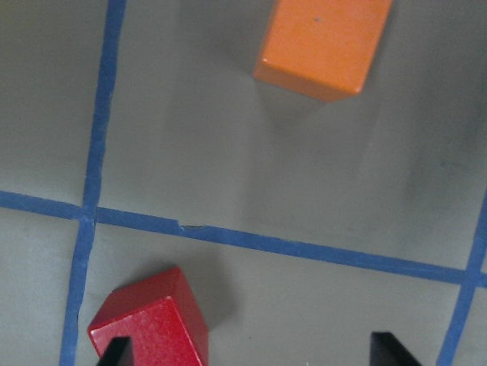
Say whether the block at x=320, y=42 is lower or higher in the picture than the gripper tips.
higher
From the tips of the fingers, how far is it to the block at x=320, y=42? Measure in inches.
5.4
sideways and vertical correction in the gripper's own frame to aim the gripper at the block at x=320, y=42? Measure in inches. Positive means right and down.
1.3, -5.0
